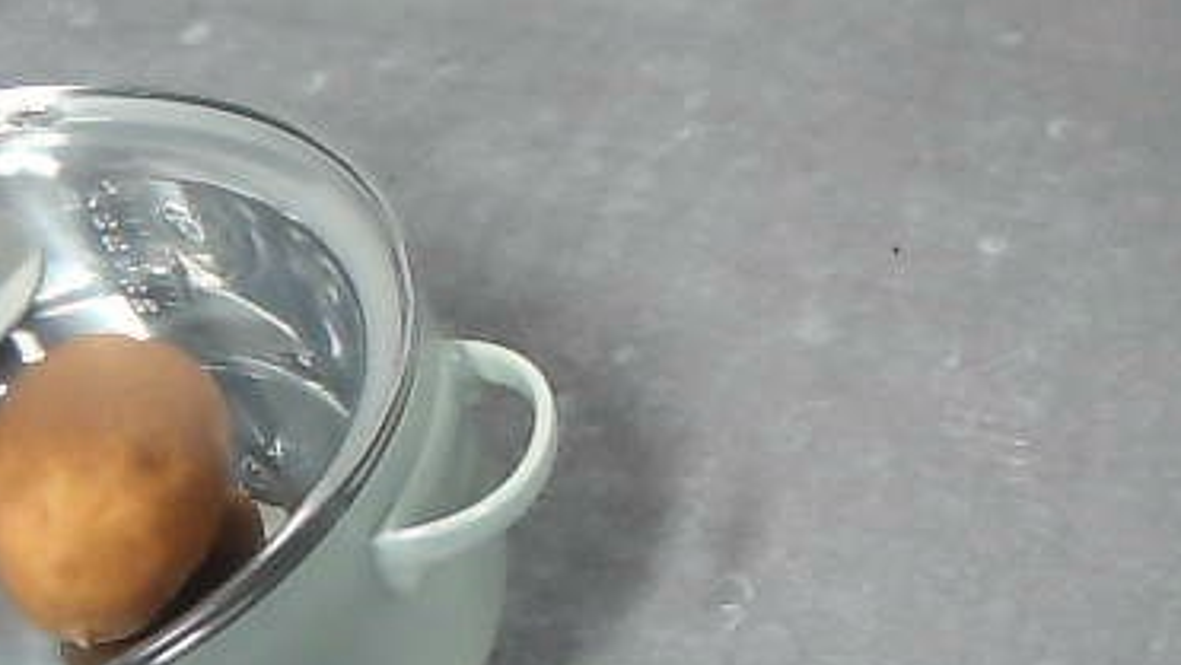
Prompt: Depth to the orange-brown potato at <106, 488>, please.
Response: Roughly 0.385 m.

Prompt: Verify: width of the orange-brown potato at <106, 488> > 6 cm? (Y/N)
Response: Y

